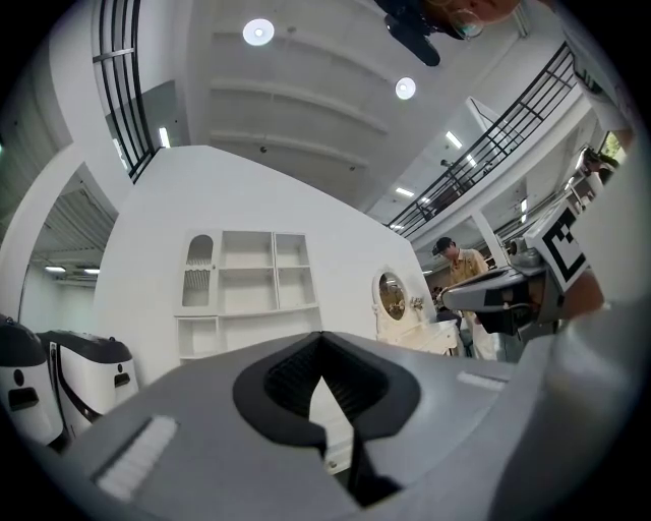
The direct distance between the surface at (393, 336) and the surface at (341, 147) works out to 5.38 metres.
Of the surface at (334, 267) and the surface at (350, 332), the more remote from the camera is the surface at (334, 267).
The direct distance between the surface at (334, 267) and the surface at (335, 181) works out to 4.79 metres.
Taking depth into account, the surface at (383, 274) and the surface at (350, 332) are 0.81 metres apart.
